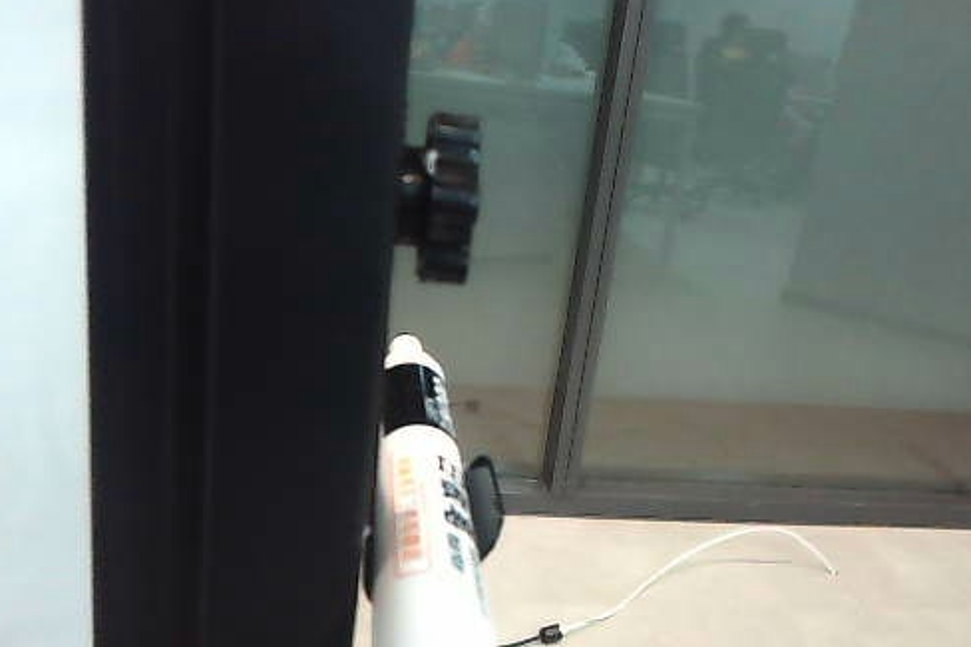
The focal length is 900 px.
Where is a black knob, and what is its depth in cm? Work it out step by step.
Location: (444, 198)
Endpoints: (435, 281), (441, 112)
Size in pixels = √((441 - 435)² + (281 - 112)²) = 169 px
Real size ≈ 2.1 cm
Depth = focal length · real size / size in pixels = 900 · 2.1 / 169 = 11.2 cm
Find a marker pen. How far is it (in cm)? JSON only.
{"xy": [434, 578], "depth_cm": 11.3}
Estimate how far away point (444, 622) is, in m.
0.105
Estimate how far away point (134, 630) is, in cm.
12.5
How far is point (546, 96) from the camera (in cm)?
156.4
